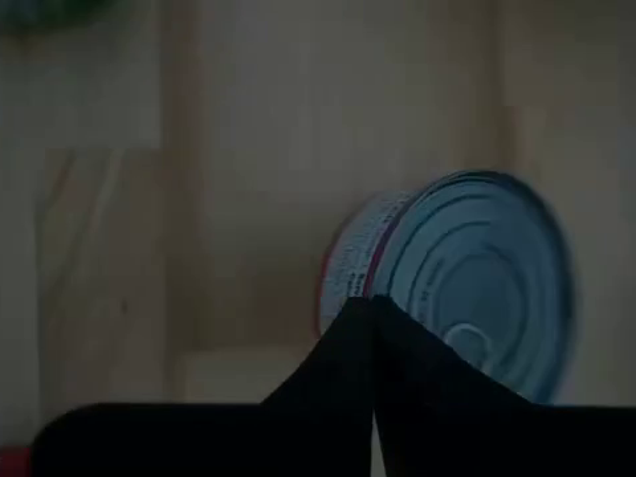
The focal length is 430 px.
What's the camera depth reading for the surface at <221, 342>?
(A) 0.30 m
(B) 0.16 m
(B) 0.16 m

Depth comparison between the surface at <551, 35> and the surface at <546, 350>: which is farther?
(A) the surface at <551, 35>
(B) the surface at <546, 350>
(A) the surface at <551, 35>

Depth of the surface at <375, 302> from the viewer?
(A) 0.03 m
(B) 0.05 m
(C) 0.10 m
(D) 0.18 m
(C) 0.10 m

